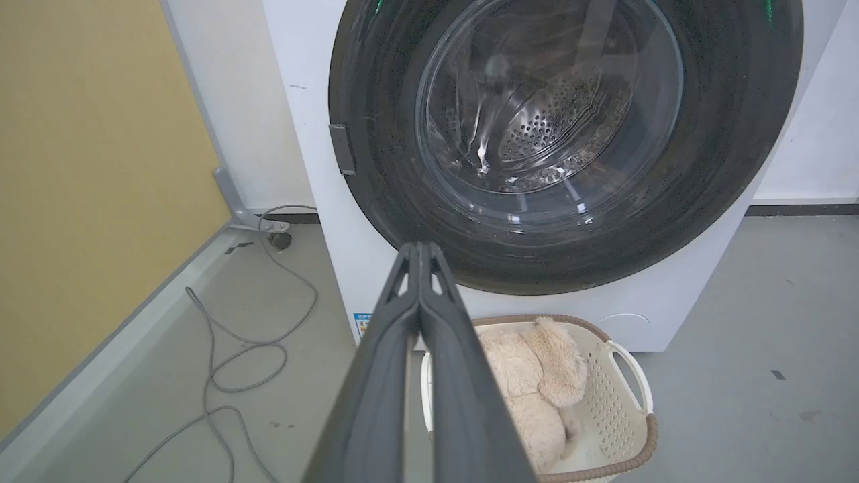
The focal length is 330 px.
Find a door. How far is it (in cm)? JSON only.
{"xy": [725, 175], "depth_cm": 36.6}
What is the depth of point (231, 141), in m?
1.023
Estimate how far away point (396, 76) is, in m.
0.365
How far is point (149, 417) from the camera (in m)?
0.630
